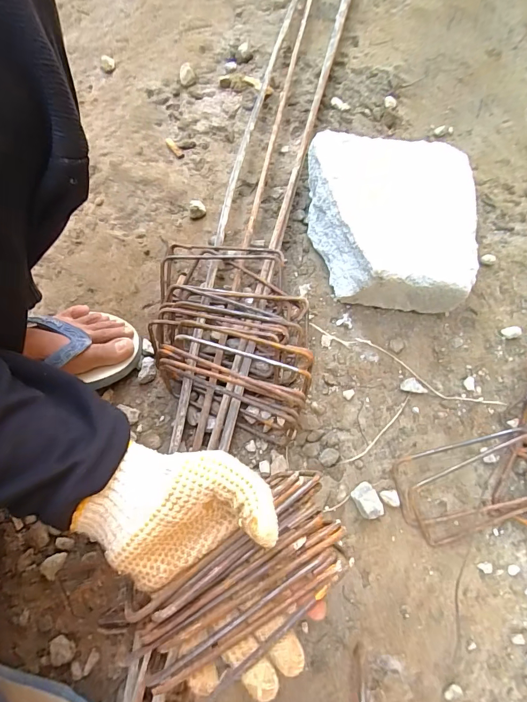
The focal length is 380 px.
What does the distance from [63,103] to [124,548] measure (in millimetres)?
261

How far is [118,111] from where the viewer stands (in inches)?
23.74

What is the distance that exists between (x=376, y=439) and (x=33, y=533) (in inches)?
14.63

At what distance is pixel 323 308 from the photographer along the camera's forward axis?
0.472m

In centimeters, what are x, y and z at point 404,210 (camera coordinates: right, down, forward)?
(15.6, -15.5, 41.9)

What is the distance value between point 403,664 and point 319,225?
475 mm

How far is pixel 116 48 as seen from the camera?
64.6 centimetres

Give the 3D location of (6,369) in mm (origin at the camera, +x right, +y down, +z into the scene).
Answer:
(-167, 12, 247)

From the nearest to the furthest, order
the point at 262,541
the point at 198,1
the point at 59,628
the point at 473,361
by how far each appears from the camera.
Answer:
the point at 262,541, the point at 59,628, the point at 473,361, the point at 198,1

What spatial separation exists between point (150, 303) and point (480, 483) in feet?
1.443

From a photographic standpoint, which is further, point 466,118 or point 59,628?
point 466,118

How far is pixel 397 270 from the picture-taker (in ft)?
1.302

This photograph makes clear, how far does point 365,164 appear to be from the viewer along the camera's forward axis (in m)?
0.451

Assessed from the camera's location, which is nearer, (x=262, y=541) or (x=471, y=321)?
(x=262, y=541)

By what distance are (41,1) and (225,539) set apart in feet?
1.107

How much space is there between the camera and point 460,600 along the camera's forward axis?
0.380 metres

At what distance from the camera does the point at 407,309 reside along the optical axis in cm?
45.0

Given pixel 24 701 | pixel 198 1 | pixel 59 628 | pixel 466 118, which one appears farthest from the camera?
pixel 198 1

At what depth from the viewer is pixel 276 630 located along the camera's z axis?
0.248 metres

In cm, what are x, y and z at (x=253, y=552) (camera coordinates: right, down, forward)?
(-0.7, 14.0, 26.5)

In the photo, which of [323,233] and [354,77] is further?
[354,77]

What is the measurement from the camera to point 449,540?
39.3 cm

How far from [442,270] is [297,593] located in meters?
0.325
